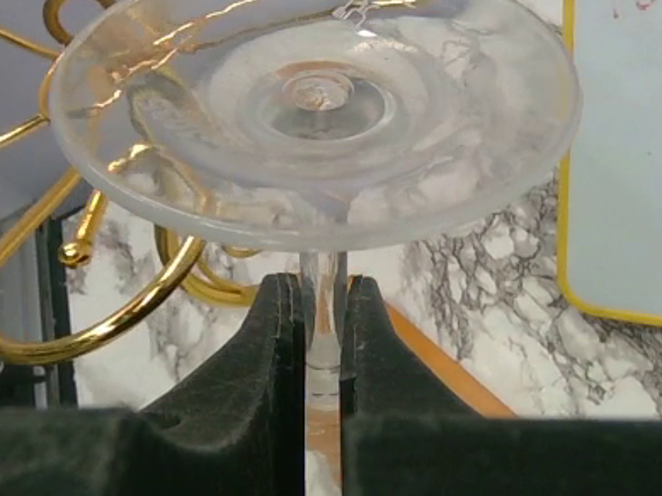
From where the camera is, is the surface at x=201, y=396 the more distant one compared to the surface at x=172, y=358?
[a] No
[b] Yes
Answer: a
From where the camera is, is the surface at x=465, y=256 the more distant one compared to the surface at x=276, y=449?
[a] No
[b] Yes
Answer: b
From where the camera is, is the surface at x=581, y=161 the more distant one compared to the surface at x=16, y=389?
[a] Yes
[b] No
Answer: b
